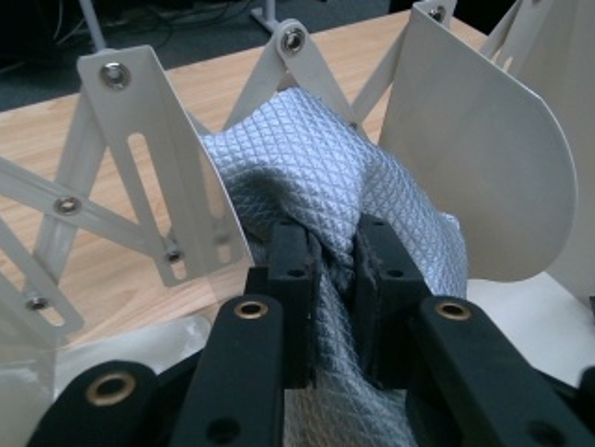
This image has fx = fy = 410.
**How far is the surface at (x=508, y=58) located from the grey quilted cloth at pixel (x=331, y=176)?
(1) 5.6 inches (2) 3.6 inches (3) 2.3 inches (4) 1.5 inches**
1

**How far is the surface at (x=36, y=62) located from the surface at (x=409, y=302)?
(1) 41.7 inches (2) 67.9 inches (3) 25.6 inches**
2

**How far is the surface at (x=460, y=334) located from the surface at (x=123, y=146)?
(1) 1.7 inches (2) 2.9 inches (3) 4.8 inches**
3

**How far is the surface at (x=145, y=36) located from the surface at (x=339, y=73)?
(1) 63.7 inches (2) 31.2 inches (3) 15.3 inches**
1

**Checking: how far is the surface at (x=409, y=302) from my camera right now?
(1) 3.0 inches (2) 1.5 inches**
1

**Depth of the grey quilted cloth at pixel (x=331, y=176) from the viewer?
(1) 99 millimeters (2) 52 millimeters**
1

